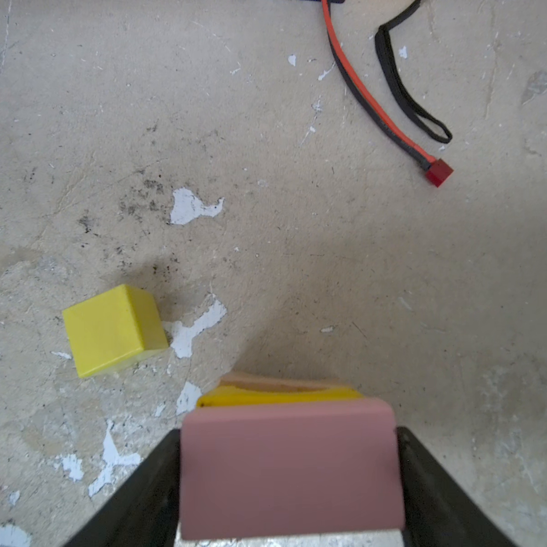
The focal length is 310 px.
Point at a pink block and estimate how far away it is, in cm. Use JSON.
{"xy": [286, 470], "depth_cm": 8.3}
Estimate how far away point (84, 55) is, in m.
0.198
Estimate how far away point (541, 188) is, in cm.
18.1
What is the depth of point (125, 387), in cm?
15.9
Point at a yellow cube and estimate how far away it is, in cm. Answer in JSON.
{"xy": [116, 333], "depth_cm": 13.5}
